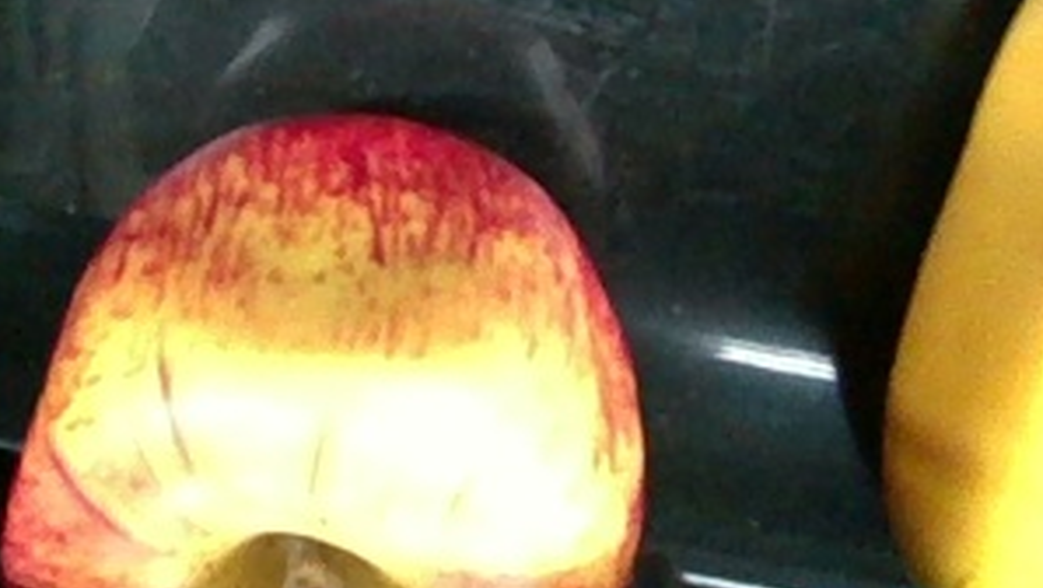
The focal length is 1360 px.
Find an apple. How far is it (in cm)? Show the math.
Location: (327, 505)
Edge pixels: (48, 384), (629, 577)
Span in the image = √((629 - 48)² + (577 - 384)²) = 612 px
True span ≈ 6.2 cm
Depth = focal length × true span / span in the image = 1360 × 6.2 / 612 = 13.8 cm
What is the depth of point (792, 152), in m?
0.177
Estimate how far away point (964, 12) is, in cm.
16.8
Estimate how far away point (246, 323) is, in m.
0.130
